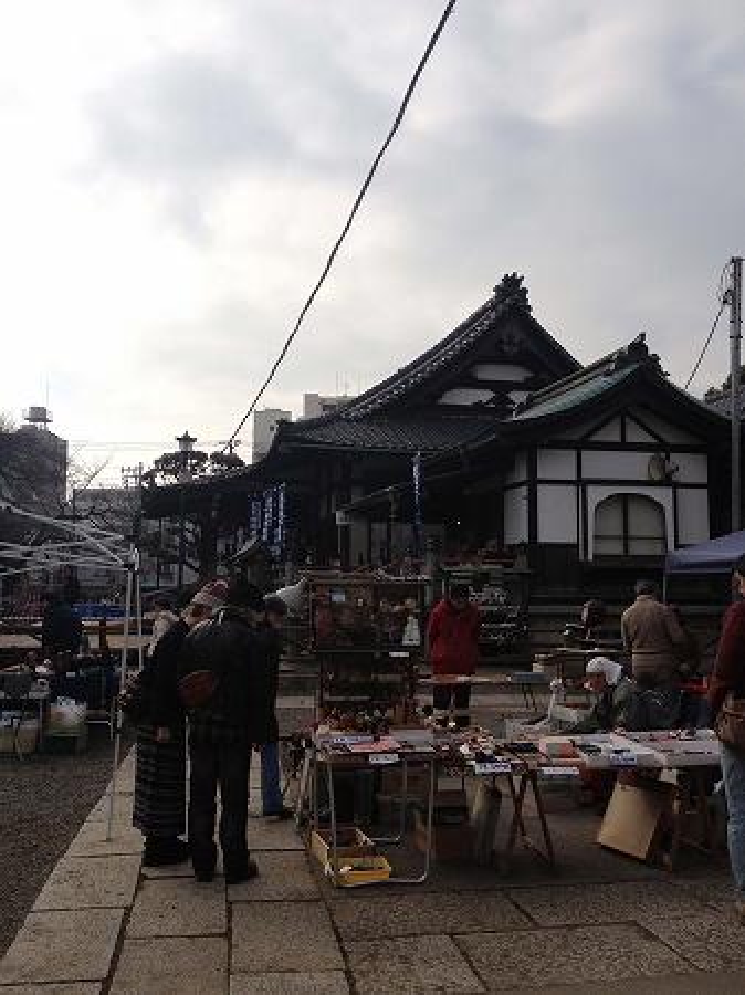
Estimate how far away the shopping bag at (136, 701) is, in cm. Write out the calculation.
Edge pixels: (136, 671), (135, 727)
Actual size: about 34.1 cm
Apparent size = sqrt((136 - 135)^2 + (727 - 671)^2) = 56 px
Focal length: about 870 px
Distance from the camera = focal length * actual size / apparent size = 870 * 34.1 / 56 = 529.8 cm
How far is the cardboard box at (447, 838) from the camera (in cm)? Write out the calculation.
Edge pixels: (415, 840), (473, 840)
Actual size: about 35.8 cm
Apparent size = 473 - 415 = 58 px
Distance from the camera = focal length * actual size / apparent size = 870 * 35.8 / 58 = 537.0 cm
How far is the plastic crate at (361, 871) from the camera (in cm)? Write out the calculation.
Edge pixels: (324, 874), (392, 868)
Actual size: about 38.7 cm
Apparent size = sqrt((392 - 324)^2 + (874 - 868)^2) = 68 px
Distance from the camera = focal length * actual size / apparent size = 870 * 38.7 / 68 = 495.1 cm
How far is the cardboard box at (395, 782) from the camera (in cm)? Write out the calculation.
Edge pixels: (379, 780), (428, 780)
Actual size: about 37.5 cm
Apparent size = 428 - 379 = 49 px
Distance from the camera = focal length * actual size / apparent size = 870 * 37.5 / 49 = 665.8 cm
